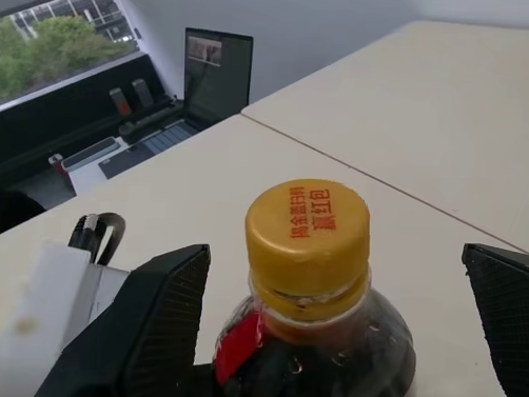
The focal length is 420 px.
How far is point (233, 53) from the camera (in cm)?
85.9
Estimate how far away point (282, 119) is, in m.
0.581
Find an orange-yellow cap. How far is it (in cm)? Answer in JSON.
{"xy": [307, 225], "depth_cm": 8.7}
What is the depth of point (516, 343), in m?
0.080
